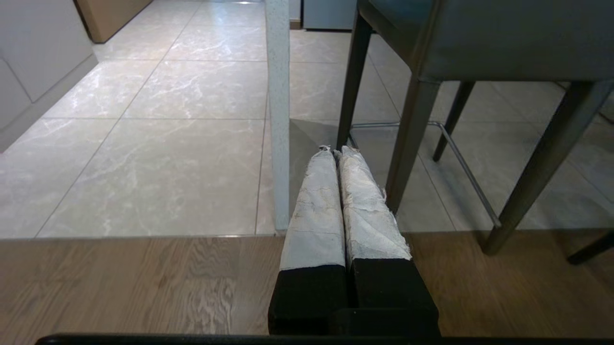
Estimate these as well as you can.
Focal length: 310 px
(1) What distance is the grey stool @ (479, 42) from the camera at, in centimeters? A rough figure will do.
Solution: 46
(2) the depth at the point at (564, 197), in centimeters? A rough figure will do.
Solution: 109
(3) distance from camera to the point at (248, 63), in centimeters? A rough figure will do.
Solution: 177
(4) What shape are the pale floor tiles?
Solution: The pale floor tiles are rectangular.
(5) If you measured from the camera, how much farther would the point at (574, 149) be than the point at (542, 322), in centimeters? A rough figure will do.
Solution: 53
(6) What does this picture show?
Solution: It shows two gripper fingers wrapped in white material pointing across an indoor floor, with a dark stool or chair on the right.
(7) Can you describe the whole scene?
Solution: A gripper with black bases and white-wrapped fingers reaches forward over a wooden floor that meets pale, glossy tiles. A tall dark seat with slanted legs and a thin metal footrest stands on the right, and a narrow white upright stands near the middle. Pale cabinet-like panels line the left side.
